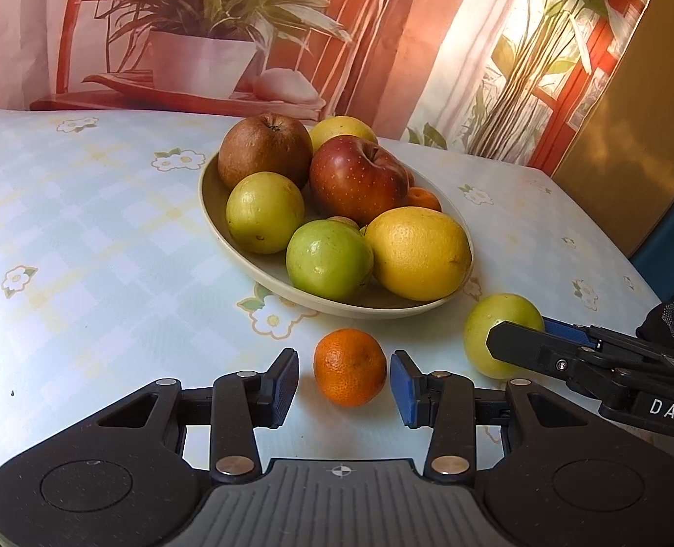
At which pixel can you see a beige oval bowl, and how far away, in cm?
(220, 232), 19.1 cm

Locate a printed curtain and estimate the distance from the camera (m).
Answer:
(252, 14), 0.350 m

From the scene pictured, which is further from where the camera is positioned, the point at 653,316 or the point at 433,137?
the point at 433,137

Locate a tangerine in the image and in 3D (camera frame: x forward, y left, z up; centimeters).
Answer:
(350, 366), at (14.9, -0.5, -3.9)

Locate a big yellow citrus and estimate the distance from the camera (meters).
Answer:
(418, 254), 0.184 meters

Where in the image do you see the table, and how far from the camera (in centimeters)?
[81,234], 18.6 centimeters

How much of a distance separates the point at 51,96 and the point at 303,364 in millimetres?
506

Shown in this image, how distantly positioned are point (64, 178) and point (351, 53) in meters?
0.379

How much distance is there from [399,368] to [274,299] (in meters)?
0.094

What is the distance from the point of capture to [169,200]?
23.0 centimetres

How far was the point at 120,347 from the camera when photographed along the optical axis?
0.150 meters

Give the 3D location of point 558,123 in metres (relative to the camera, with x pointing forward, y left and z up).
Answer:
(0.573, -0.430, 0.291)

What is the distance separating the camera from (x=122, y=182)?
229mm

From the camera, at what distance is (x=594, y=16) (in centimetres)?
40.0

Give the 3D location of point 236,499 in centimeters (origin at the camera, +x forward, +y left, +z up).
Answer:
(5.1, 1.7, -3.8)

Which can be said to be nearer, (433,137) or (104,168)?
(104,168)

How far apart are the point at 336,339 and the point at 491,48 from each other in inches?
21.10

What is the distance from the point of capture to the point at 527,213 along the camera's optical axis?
1.294 ft

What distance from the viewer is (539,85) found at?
0.504m

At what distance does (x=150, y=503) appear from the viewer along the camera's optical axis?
0.151ft

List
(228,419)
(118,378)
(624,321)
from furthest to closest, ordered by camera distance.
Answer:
1. (624,321)
2. (118,378)
3. (228,419)

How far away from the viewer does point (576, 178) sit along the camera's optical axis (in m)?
0.652
